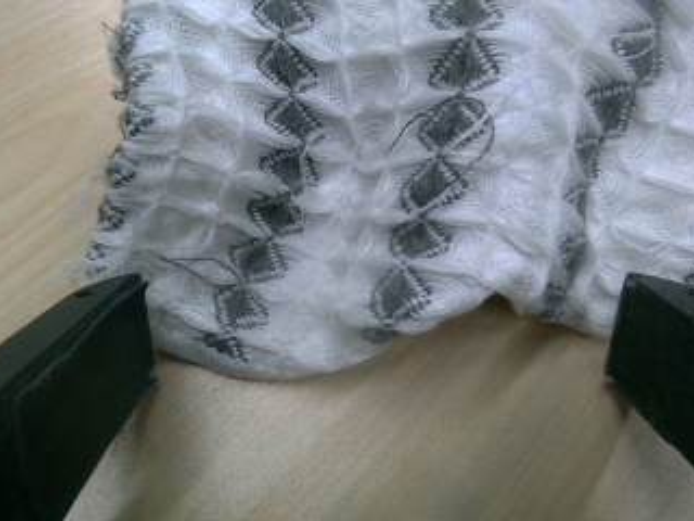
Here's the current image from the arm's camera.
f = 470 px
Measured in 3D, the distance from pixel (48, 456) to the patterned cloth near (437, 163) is 7.3 cm.
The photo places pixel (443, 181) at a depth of 8.4 cm.
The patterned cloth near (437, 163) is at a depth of 8.5 cm.
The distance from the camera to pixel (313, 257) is 8.5 cm.
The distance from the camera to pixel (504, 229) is 8.2 cm.
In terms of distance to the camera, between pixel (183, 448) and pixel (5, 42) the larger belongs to pixel (5, 42).
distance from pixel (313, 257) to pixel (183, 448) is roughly 4.7 cm
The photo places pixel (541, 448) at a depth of 9.4 cm.
